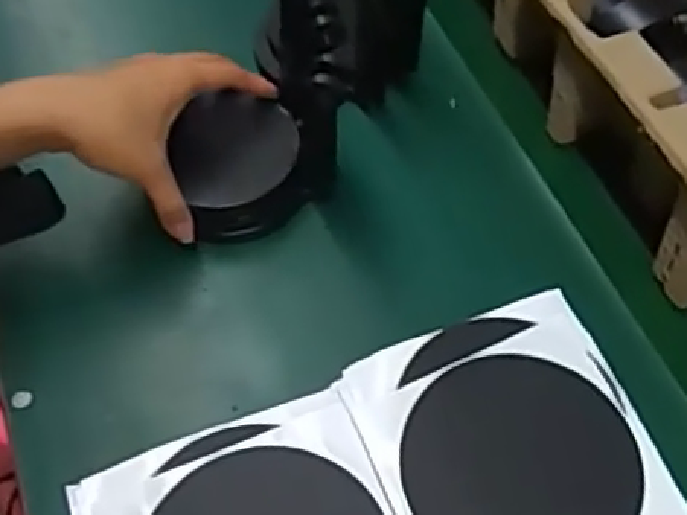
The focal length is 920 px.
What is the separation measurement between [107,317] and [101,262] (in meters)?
0.036

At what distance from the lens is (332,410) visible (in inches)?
14.84

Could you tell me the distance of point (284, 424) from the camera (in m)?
0.376

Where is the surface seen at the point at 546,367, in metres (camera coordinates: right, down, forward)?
(0.087, 0.047, 0.398)

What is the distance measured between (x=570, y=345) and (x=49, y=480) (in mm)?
284

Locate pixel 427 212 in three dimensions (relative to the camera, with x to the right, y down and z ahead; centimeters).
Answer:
(6.0, -3.2, 65.4)

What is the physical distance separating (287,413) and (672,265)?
268 millimetres

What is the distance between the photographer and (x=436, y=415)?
0.387 metres

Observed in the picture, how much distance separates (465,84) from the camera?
630 mm

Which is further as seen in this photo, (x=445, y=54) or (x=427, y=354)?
(x=445, y=54)

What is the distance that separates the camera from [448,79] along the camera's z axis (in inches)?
24.70

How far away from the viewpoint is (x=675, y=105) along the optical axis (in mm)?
495

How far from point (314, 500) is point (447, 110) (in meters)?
0.347

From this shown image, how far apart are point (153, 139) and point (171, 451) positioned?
19.5cm

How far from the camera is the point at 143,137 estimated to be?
0.495 meters

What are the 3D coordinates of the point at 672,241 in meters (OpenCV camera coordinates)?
(0.187, -0.009, 0.521)

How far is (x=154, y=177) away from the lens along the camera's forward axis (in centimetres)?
50.8

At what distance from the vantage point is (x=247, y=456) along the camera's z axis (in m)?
0.366

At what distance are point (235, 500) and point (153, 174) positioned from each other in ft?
0.697
